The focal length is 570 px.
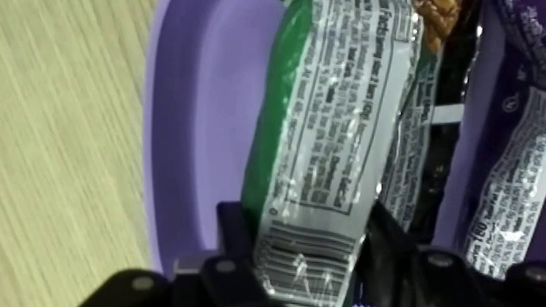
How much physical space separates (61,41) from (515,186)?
0.174 m

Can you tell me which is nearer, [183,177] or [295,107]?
[295,107]

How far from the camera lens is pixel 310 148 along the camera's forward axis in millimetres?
148

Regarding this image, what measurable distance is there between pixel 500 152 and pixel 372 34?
0.089 meters

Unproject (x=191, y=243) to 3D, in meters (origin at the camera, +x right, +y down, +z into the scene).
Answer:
(-0.034, 0.037, 0.228)

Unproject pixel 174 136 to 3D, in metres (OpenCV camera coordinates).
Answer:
(-0.038, -0.007, 0.213)

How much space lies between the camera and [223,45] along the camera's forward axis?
8.60 inches

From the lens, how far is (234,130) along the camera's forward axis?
226 mm

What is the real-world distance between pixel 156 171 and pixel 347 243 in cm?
7.9

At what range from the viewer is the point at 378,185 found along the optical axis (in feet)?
0.498

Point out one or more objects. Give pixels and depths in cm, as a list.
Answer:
- green-and-white bar (333,122): 14.7 cm

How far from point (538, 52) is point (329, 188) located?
0.290 feet

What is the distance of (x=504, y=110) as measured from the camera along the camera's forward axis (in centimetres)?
21.2

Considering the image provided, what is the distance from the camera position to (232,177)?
0.230m

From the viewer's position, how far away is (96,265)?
0.237 m

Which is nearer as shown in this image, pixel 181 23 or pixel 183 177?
pixel 181 23

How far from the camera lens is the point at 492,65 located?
0.720 feet

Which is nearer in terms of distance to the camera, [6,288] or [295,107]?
[295,107]
